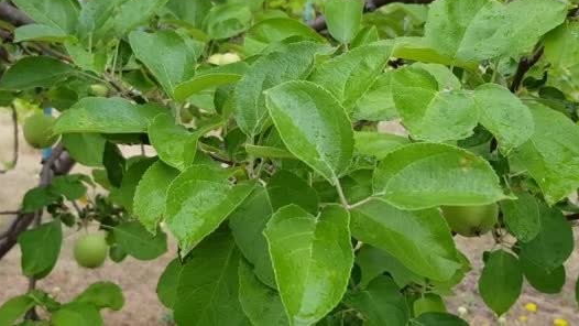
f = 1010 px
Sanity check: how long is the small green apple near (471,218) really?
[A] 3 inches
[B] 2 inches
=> [B]
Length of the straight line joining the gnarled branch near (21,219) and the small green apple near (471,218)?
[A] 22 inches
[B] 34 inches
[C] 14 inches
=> [B]
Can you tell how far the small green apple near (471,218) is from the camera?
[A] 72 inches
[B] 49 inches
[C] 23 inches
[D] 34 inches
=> [D]
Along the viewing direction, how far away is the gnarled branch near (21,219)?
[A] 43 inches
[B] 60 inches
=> [B]
